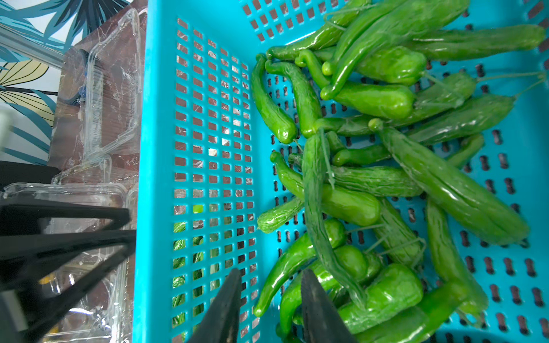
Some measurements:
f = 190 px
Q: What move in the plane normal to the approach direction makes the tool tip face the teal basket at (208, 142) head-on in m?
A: left: 0.052, then up: 0.034
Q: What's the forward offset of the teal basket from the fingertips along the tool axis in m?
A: 0.091
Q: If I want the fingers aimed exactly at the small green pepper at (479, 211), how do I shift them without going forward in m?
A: right: 0.115, then up: 0.021
